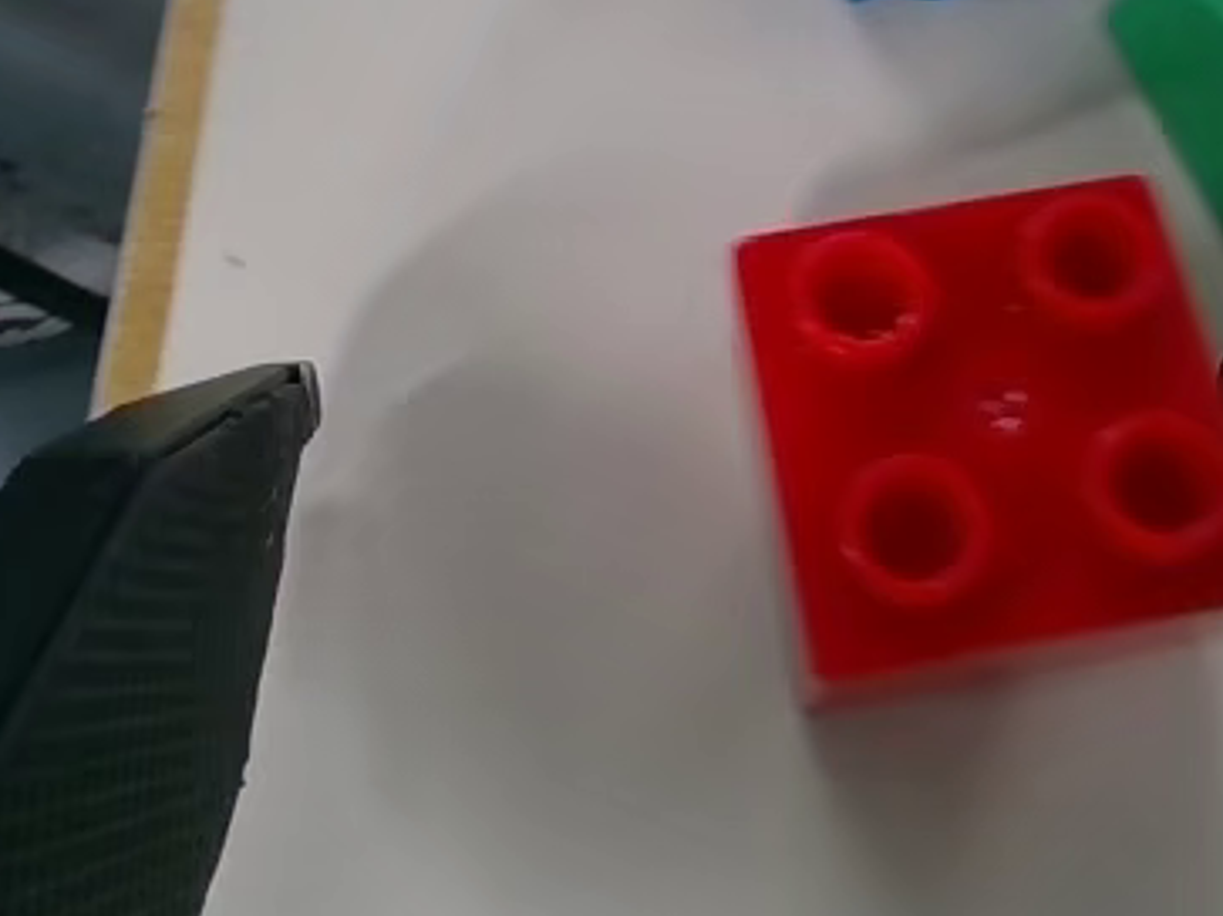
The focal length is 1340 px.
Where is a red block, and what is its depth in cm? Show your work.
Position in the image: (1005, 432)
Endpoints: (962, 203), (1051, 646)
Apparent size = sqrt((1051 - 962)^2 + (646 - 203)^2) = 452 px
True size: about 3.1 cm
Distance = focal length * true size / apparent size = 1340 * 3.1 / 452 = 9.2 cm
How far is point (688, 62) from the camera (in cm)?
12.9
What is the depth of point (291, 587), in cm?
10.8
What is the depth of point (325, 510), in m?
0.110
